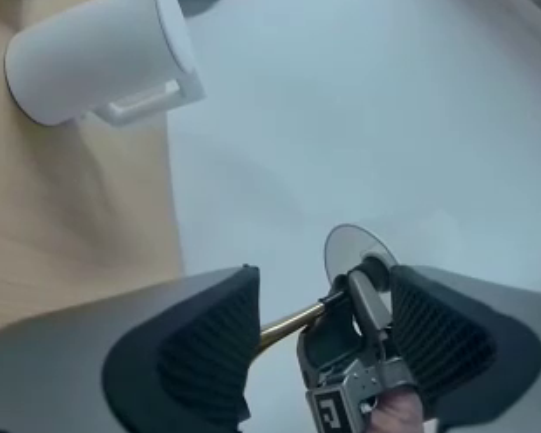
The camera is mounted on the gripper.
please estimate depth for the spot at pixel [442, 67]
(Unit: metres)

0.800 m

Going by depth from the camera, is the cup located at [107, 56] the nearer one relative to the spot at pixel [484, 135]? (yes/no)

yes

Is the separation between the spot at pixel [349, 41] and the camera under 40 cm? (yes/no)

no

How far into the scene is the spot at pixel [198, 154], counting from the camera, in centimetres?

83.4 cm

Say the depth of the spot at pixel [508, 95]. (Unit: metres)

0.726 m

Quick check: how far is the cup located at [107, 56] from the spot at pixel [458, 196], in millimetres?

893 mm

